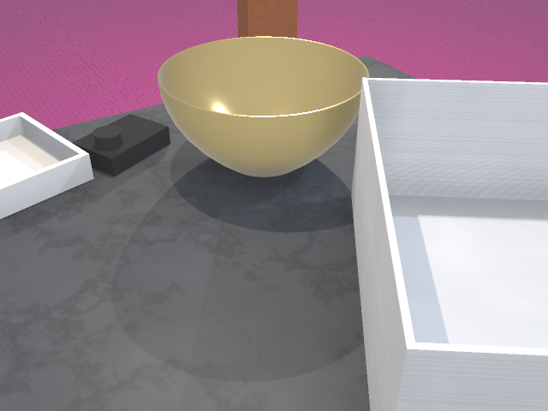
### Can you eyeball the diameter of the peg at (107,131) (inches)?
1.1

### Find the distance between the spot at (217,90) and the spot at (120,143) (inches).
4.7

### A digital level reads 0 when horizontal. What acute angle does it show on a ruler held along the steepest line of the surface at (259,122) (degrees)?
86

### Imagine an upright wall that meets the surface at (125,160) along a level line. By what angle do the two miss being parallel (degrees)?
0

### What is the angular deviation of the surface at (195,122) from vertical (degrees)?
11

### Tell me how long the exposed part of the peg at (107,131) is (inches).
0.5

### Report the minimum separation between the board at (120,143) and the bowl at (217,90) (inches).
1.2

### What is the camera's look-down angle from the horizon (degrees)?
34

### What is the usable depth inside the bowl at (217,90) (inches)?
3.3

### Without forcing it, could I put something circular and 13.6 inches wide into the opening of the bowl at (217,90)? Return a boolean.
False

